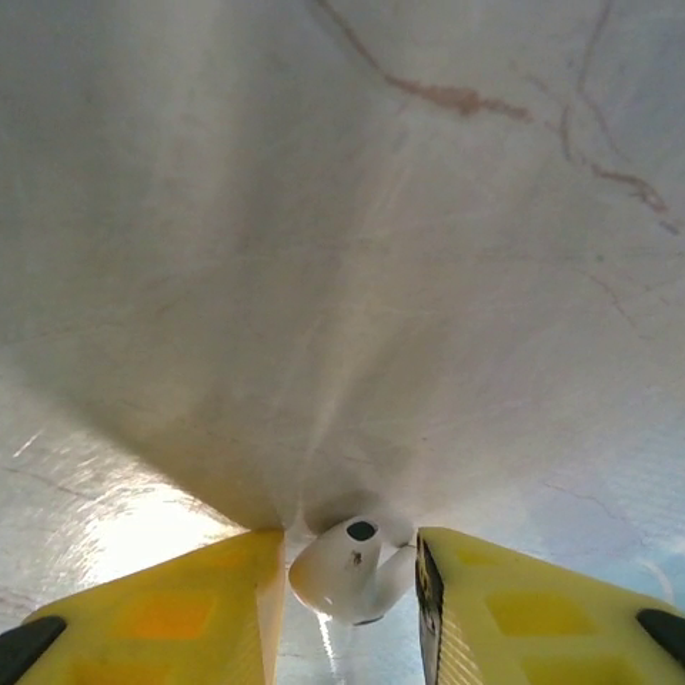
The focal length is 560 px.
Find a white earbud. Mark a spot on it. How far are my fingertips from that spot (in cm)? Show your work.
Where the fingertips would meet: at (347, 555), depth ≈ 9.3 cm
White earbud: at (340, 578), depth ≈ 8.7 cm
Ahead = object depth - fingertip depth = 8.7 - 9.3 = -0.6 cm
Right of the fingertips ≈ -0.1 cm
Down from the fingertips ≈ 0.2 cm
Total distance = sqrt(ahead^2 + right^2 + down^2) = sqrt((-0.6)^2 + (-0.1)^2 + 0.2^2) = 0.6 cm
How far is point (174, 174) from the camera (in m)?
0.040
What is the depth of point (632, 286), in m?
0.066
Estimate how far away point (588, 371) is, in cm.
7.8
